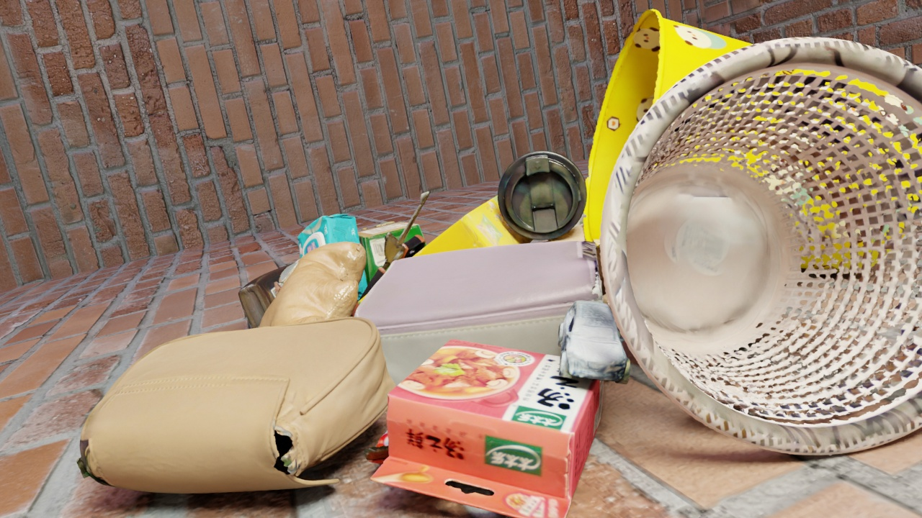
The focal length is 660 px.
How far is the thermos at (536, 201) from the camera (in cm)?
73.1
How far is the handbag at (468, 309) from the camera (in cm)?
56.9
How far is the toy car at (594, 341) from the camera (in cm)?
42.9
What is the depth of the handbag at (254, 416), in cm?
46.8
